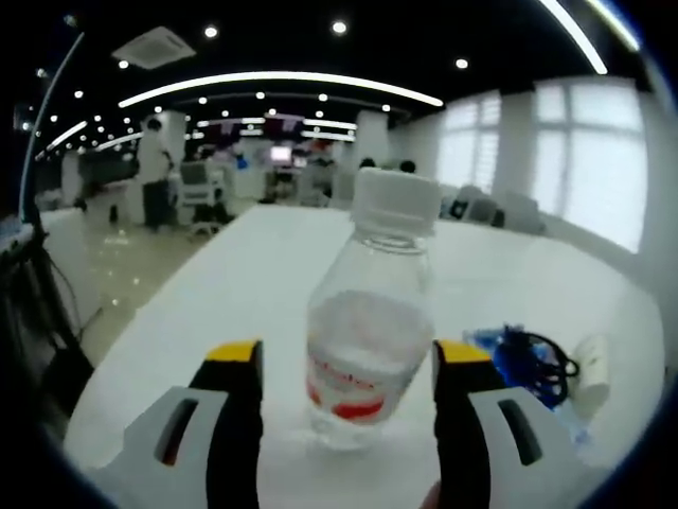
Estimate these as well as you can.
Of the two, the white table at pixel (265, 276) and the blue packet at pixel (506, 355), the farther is the white table.
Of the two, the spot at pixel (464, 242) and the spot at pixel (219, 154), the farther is the spot at pixel (219, 154).
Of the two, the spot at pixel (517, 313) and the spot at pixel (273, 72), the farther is the spot at pixel (273, 72).
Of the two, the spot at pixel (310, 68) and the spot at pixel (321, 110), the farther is the spot at pixel (321, 110).
